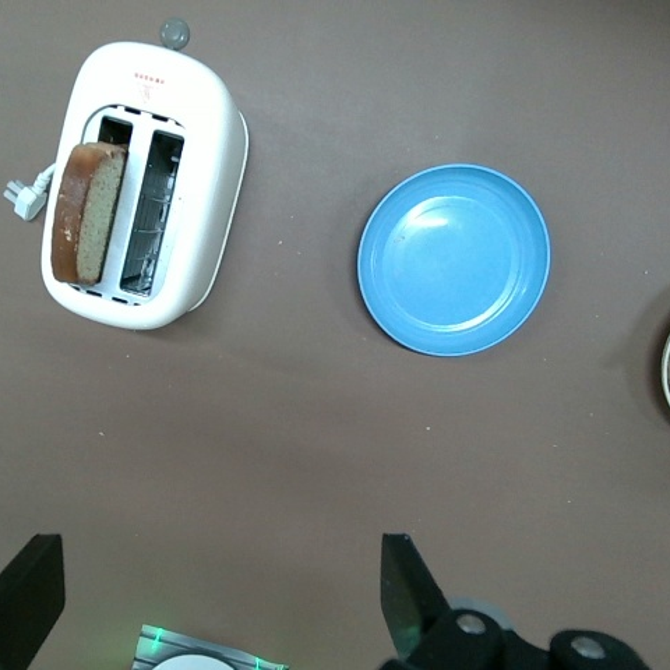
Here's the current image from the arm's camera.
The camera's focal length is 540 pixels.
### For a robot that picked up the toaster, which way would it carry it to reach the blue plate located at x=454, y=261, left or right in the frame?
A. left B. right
B.

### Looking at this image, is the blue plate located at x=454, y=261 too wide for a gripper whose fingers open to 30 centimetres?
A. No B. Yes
A.

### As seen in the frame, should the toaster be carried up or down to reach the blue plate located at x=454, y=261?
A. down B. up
A.

